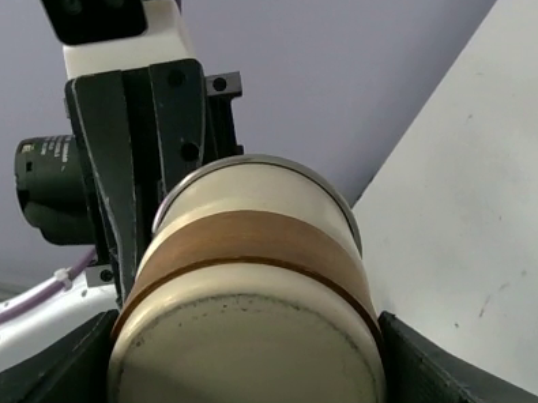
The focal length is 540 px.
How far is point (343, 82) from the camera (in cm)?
67.0
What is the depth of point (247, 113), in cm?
68.2
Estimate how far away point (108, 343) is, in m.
0.119
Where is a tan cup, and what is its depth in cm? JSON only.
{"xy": [247, 377], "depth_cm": 11.1}
